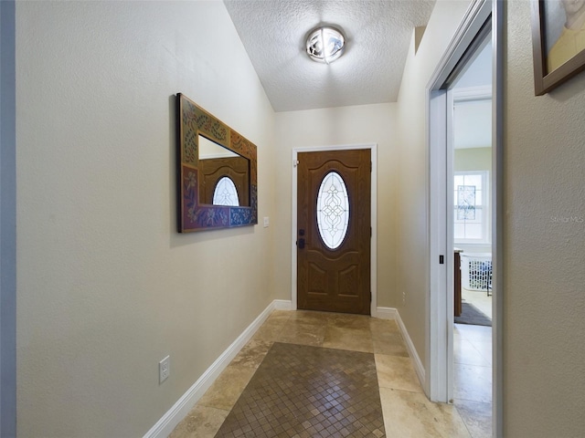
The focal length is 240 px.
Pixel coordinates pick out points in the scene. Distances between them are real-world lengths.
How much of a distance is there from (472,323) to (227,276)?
9.15 ft

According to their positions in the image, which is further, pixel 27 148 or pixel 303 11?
pixel 303 11

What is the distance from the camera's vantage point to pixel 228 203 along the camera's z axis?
203cm

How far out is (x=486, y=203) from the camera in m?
4.44

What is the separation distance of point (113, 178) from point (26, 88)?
38 centimetres

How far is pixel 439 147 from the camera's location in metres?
1.61

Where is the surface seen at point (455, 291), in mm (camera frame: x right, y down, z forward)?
(1818, 810, 2729)

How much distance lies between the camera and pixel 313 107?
10.2ft

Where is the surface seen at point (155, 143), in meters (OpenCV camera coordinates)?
(-0.72, -0.40, 1.29)

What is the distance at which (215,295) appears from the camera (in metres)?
1.86

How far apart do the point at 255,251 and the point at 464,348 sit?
87.0 inches

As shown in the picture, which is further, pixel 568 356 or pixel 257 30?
pixel 257 30

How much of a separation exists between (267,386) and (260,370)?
0.20 meters

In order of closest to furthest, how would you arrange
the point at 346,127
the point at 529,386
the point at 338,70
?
the point at 529,386 → the point at 338,70 → the point at 346,127

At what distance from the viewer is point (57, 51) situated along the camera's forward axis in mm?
854

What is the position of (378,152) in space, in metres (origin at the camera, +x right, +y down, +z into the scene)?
(1.05, -0.80, 2.97)

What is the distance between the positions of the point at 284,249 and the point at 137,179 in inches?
88.2

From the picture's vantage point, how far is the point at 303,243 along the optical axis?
125 inches

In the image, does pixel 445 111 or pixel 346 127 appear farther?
pixel 346 127

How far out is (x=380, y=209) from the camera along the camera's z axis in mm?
2973

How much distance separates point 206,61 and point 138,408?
2127 millimetres

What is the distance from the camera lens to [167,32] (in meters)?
1.37

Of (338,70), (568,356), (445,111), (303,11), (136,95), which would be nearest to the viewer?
(568,356)
